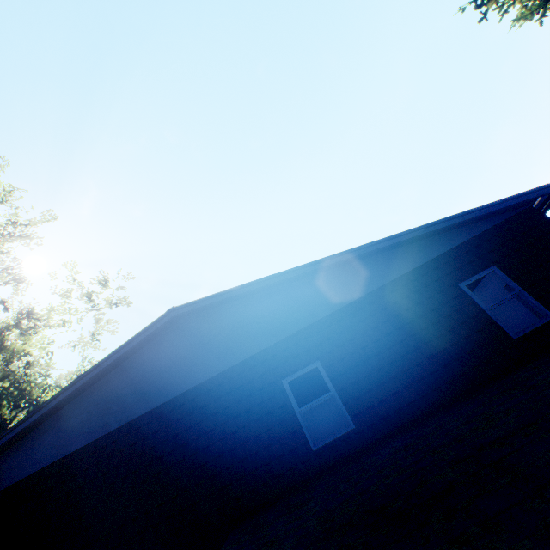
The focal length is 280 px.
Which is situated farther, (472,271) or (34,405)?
(34,405)

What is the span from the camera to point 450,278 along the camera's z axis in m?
7.01

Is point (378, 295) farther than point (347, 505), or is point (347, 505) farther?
point (378, 295)

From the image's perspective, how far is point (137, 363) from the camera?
26.1 feet

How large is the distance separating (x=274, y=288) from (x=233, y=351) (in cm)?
211

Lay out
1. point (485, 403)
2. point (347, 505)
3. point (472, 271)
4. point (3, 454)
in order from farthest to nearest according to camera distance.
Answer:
point (3, 454) → point (472, 271) → point (485, 403) → point (347, 505)

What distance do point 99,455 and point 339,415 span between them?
11573 millimetres

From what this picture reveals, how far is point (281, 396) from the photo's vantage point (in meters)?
6.57

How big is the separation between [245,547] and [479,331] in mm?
6259

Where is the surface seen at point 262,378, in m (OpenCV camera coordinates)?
(-0.31, 2.59, 6.89)

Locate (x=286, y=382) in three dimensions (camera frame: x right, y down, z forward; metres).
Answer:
(0.28, 2.62, 6.69)

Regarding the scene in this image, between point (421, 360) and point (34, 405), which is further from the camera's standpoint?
point (34, 405)

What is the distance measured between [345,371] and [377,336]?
3.83 feet

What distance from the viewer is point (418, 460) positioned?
13.6ft

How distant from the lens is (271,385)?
22.1 ft

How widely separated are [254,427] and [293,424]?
0.91 meters

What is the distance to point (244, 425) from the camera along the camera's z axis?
21.1 ft

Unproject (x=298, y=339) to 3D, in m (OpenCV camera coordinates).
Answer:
(0.62, 1.69, 7.16)

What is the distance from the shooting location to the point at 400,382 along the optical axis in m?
6.12

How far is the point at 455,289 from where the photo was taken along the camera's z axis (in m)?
6.86

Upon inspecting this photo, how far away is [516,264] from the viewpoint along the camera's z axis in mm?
6801

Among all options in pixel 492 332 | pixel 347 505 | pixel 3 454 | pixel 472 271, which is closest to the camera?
pixel 347 505

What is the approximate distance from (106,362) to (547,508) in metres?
8.73
